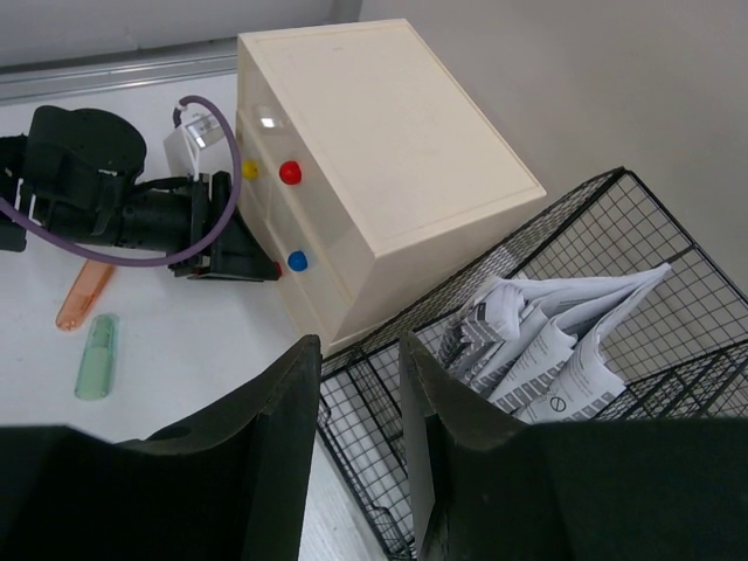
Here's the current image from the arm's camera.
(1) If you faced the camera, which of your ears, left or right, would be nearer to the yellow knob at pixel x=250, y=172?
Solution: right
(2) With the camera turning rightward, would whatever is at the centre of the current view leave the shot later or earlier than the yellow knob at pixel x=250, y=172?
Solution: later
